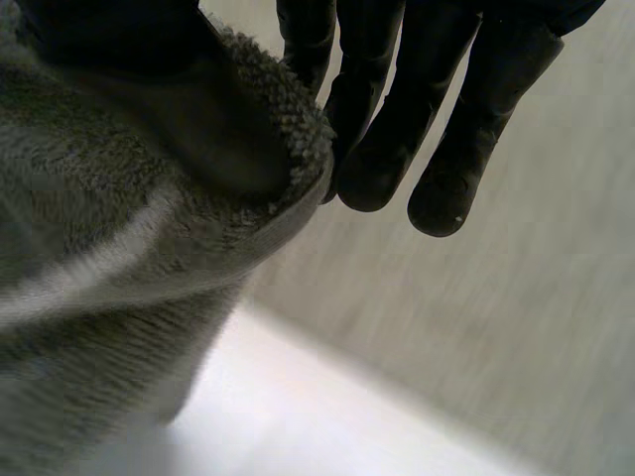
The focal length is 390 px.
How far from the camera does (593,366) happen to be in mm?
581

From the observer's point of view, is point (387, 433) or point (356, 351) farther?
point (356, 351)

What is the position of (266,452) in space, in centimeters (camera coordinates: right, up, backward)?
(-5.2, -23.9, -42.5)

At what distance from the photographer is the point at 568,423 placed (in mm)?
594

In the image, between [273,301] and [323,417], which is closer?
[323,417]

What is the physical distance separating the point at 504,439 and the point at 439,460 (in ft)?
0.539

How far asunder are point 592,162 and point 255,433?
599 millimetres

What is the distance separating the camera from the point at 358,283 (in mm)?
682

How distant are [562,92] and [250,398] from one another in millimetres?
625

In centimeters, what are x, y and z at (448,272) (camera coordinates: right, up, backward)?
(22.0, -6.1, -63.8)

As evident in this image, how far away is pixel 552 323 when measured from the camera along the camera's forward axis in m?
0.596

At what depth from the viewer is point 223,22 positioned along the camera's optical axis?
74.5cm

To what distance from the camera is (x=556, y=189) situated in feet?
1.931

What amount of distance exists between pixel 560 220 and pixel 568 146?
0.368 ft

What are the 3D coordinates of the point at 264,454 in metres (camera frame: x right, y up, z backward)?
(-0.054, -0.239, -0.421)

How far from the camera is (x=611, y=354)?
57.4cm

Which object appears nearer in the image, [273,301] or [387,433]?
[387,433]

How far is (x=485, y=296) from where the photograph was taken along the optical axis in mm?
623

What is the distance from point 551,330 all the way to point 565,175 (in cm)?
23.9

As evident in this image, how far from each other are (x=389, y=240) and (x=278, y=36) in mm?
423

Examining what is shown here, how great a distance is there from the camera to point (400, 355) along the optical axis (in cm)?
66.5
